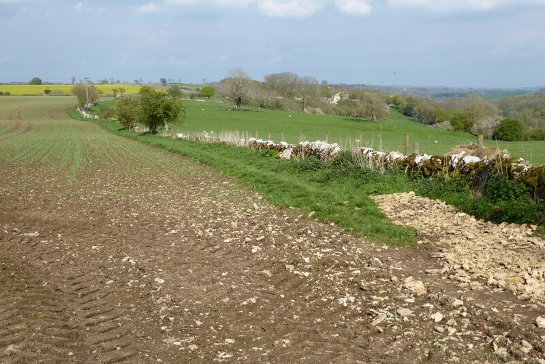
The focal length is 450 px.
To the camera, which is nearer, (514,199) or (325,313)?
(325,313)

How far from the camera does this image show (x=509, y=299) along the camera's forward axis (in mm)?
6023

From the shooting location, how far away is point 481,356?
186 inches

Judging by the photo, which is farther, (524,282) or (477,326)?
(524,282)

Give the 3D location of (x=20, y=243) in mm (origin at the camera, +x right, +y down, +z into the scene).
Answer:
(-5046, 1239, 9062)

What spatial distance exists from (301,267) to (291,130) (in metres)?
53.4

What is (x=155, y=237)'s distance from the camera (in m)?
9.54

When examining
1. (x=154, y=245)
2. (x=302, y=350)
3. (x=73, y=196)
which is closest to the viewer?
(x=302, y=350)

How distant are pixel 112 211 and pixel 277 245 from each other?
17.6 ft

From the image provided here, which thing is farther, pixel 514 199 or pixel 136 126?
pixel 136 126

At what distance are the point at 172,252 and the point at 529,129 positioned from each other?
5858cm

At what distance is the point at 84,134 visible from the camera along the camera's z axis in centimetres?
4509

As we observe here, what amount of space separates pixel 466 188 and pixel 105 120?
6255 centimetres

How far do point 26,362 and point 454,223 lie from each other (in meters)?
8.09

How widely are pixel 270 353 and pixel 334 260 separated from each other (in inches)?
121

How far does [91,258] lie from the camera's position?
26.8ft

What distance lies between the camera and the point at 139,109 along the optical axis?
44.4 metres

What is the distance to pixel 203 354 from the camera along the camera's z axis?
4.96 meters

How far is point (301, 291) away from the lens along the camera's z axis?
22.0 ft

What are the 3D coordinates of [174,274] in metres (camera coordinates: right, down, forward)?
(-1.60, 1.51, 7.41)

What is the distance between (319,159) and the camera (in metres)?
18.4

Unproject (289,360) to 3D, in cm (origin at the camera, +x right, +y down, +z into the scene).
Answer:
(18, 188, 476)

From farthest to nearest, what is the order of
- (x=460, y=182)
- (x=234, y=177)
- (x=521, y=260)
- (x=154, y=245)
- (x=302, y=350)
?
(x=234, y=177) > (x=460, y=182) > (x=154, y=245) > (x=521, y=260) > (x=302, y=350)
